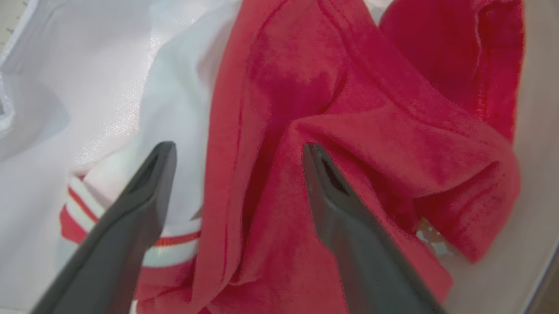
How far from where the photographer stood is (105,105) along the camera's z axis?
182 millimetres

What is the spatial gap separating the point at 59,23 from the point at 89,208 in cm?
11.1

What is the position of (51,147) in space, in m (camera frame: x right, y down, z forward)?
(-0.134, -0.006, 0.168)

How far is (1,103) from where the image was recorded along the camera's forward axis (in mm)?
138

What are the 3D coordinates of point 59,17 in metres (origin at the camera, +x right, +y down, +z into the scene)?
(-0.118, -0.076, 0.153)

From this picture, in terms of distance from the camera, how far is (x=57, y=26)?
0.153m

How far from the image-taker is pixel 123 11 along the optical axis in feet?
0.593

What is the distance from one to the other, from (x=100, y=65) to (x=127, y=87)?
0.070 feet

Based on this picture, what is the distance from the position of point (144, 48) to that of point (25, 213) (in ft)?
0.404

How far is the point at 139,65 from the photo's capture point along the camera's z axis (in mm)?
190

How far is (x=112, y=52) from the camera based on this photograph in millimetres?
183

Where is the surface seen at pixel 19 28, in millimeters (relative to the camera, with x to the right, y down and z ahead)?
(-128, -65, 136)

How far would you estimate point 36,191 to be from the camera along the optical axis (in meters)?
0.162

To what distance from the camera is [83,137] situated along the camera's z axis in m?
0.177

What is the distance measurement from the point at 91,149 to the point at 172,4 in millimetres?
107

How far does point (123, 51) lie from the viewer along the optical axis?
18.7 centimetres
